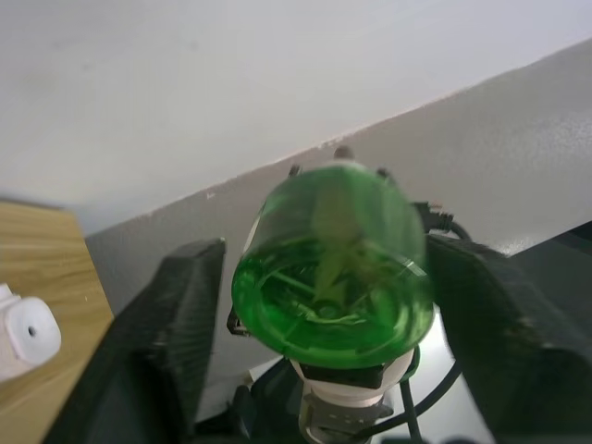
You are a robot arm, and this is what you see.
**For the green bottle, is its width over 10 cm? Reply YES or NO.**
NO

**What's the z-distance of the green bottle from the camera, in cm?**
Approximately 8.0 cm

